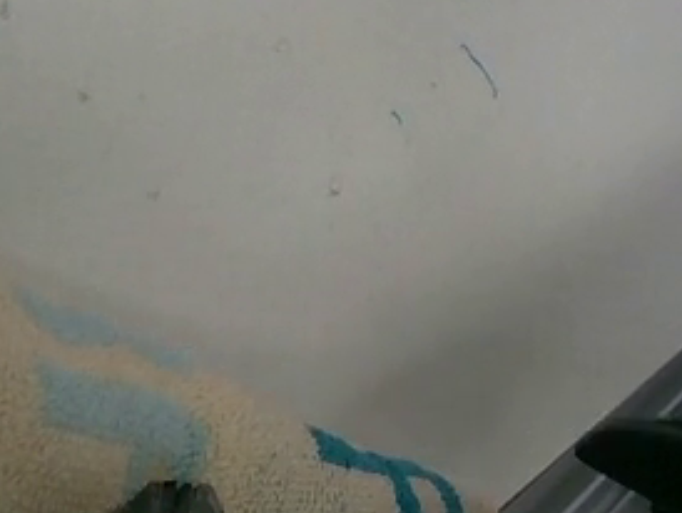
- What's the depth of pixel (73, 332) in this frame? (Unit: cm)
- 13.5 cm
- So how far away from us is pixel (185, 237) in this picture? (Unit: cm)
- 19.2 cm
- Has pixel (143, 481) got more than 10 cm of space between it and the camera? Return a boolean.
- true
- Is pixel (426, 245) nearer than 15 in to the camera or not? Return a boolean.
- true
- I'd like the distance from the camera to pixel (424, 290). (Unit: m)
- 0.266 m
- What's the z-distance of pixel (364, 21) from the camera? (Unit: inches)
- 9.4 in
